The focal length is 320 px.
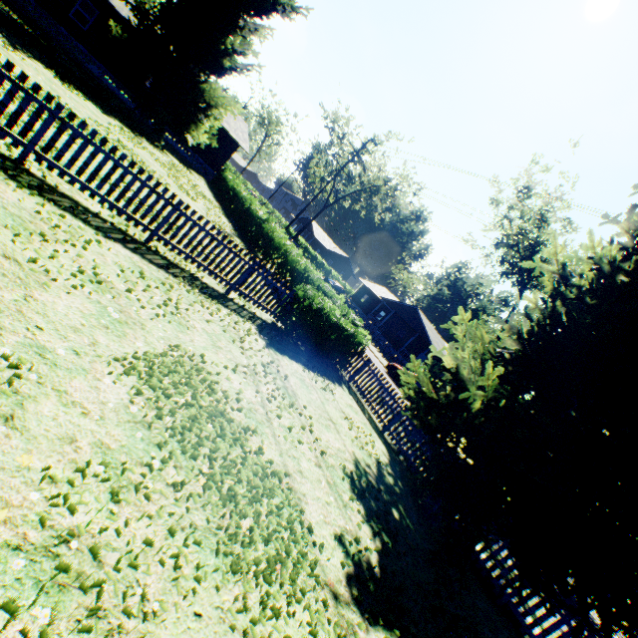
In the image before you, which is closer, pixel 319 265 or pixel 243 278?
pixel 243 278

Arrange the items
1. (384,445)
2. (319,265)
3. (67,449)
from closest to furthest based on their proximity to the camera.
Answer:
1. (67,449)
2. (384,445)
3. (319,265)

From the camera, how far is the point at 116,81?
78.7 ft

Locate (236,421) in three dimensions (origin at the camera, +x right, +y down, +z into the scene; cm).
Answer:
(-130, 161, 504)

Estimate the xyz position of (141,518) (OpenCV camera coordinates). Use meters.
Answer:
(-1.58, 1.78, 2.84)

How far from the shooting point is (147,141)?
19.3m

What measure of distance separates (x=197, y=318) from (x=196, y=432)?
3191mm

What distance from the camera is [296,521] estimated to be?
14.5 feet

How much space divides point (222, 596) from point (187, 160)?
108 ft

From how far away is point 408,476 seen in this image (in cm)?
972

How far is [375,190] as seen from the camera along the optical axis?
47031 mm

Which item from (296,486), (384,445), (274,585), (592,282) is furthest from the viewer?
(384,445)

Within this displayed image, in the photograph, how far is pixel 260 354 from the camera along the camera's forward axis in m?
8.00

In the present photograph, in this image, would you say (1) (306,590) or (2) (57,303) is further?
(2) (57,303)

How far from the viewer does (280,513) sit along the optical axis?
4.21 m

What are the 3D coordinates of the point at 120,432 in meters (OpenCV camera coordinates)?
(-2.11, 1.20, 3.38)

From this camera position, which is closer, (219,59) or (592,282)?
(592,282)

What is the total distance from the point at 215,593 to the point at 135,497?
1.14 m

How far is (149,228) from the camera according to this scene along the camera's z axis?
7.59 metres

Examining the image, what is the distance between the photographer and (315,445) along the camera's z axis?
6582mm

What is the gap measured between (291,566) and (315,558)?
421 mm

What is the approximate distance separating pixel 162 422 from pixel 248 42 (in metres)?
30.4

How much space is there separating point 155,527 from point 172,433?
45.7 inches
